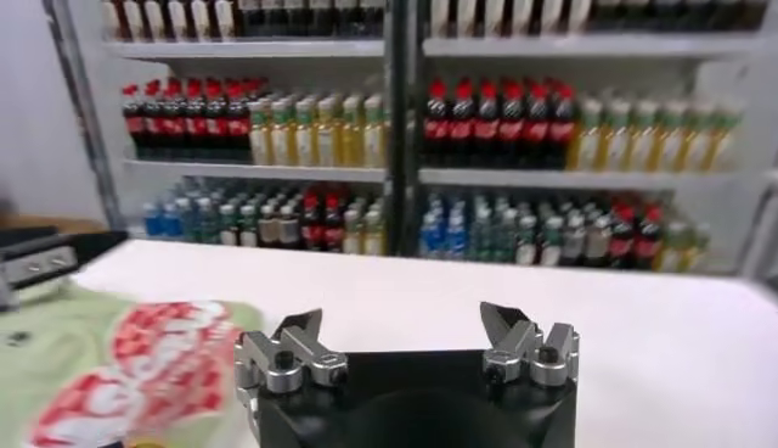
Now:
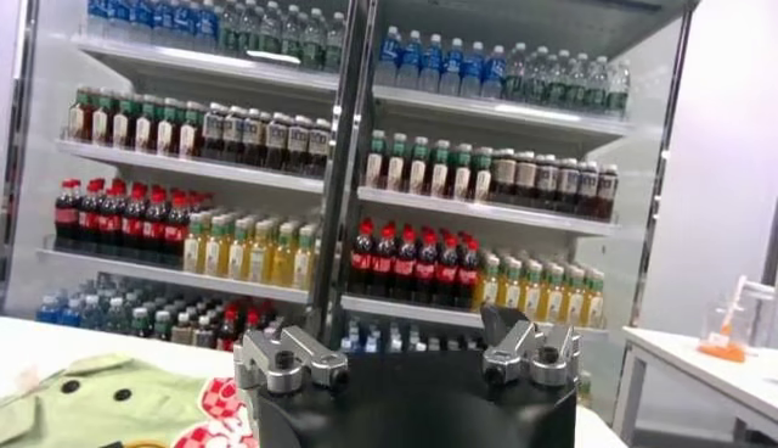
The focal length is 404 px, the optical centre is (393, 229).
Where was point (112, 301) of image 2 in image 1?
[200, 201]
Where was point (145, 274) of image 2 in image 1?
[222, 172]
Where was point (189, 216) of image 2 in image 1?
[248, 105]
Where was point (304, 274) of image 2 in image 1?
[377, 151]
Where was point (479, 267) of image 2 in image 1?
[575, 118]
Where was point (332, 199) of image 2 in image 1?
[395, 61]
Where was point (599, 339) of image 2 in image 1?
[727, 186]
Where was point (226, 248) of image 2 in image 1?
[293, 135]
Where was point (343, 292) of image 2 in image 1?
[420, 166]
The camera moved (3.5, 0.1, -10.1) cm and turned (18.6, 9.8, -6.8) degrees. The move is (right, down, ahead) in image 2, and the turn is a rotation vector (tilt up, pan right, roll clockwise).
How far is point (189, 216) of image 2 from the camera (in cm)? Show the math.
Match in image 1: (248, 105)
Lens distortion: small
Corrected for the turn = (248, 105) rotated by (-18.6, -9.8, 6.8) degrees = (183, 215)
Parallax in x = 183 − 189 = -6 px, too small to triangulate
Depth by eye ≈ 132.8 cm
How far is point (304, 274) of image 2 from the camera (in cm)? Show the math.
Match in image 1: (377, 151)
Lens distortion: small
Corrected for the turn = (377, 151) rotated by (-18.6, -9.8, 6.8) degrees = (308, 278)
Parallax in x = 308 − 304 = 4 px, too small to triangulate
Depth by eye ≈ 131.0 cm
